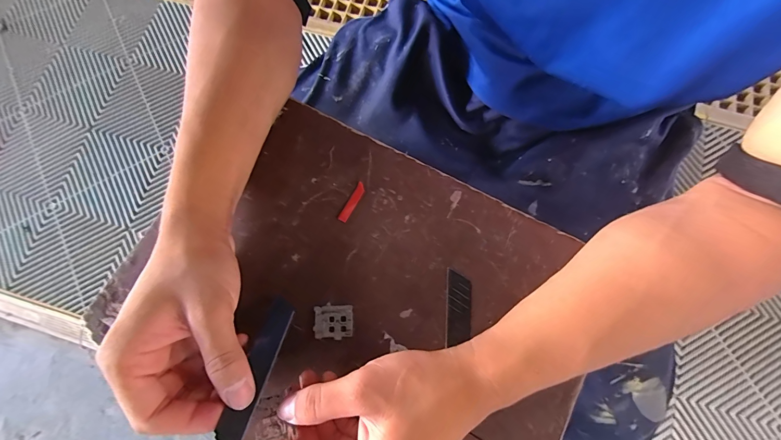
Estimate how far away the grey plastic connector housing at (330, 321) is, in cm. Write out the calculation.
Endpoints: (314, 323), (353, 323)
Actual span: about 3.0 cm
Span in pixels = 353 - 314 = 39 px
Focal length: about 330 px
Distance from the camera = focal length * actual span / span in pixels = 330 * 3.0 / 39 = 25.4 cm
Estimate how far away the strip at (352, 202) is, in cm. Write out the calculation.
Endpoints: (363, 184), (340, 221)
Actual span: about 3.7 cm
Span in pixels = sqrt((363 - 340)^2 + (221 - 184)^2) = 44 px
Distance from the camera = focal length * actual span / span in pixels = 330 * 3.7 / 44 = 27.8 cm
